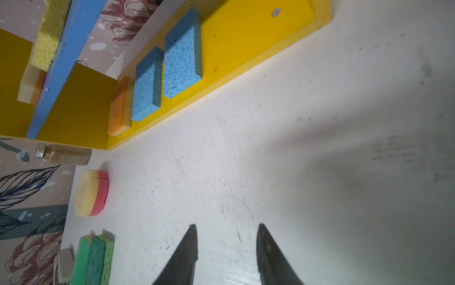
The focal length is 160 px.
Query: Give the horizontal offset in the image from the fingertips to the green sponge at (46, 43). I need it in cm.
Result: left: 19.6
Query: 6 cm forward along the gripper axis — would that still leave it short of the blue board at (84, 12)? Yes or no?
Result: Yes.
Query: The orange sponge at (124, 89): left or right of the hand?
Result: left
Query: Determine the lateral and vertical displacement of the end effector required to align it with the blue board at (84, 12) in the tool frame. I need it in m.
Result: left: 0.106, up: 0.114
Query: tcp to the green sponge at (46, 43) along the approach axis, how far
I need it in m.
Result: 0.142
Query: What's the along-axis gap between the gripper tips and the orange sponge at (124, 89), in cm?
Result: 30.1
